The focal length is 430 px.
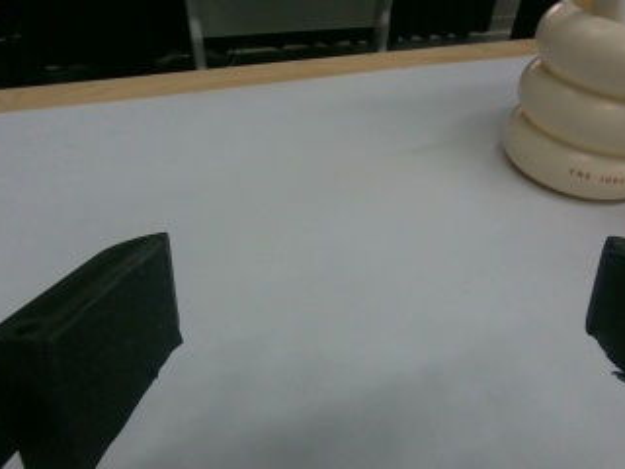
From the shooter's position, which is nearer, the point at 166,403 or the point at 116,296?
the point at 116,296

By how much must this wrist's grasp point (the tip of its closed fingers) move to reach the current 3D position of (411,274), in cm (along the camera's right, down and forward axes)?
(3.2, 1.2, 9.6)

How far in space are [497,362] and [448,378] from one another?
2.4 cm

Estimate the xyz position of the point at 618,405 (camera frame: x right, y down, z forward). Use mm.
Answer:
(121, 68, 158)

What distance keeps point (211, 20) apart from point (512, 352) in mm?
1717

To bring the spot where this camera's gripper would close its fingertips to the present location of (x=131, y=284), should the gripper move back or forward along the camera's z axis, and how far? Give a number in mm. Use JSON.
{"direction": "back", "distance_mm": 38}

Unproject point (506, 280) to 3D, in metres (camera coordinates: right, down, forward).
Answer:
(0.098, 0.023, 0.206)

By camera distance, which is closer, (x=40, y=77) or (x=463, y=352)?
(x=463, y=352)

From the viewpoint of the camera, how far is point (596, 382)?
165 millimetres

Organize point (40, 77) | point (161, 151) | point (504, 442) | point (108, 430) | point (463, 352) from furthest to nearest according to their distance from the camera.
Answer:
point (40, 77) > point (161, 151) > point (463, 352) > point (504, 442) > point (108, 430)

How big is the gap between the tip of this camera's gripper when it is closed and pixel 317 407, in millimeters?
75

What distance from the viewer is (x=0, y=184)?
0.846 feet

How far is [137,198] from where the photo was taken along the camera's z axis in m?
0.251

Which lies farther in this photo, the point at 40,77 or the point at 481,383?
the point at 40,77

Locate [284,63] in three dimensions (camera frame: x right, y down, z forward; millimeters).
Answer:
(-30, -185, 463)

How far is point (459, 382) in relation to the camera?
16.6 cm

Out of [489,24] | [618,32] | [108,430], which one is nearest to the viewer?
[108,430]

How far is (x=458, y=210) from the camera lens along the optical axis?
24.8cm

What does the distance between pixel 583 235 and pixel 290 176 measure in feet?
0.582

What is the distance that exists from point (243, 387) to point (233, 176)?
5.59 inches

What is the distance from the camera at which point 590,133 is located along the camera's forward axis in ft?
0.741

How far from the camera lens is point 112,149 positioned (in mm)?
289

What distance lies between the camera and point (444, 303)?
196 millimetres

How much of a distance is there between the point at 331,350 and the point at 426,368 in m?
0.040

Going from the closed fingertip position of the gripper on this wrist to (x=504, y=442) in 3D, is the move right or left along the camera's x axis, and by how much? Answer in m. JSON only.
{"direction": "right", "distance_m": 0.052}

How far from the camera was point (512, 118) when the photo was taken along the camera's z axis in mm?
276

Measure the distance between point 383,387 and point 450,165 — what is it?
6.84 inches
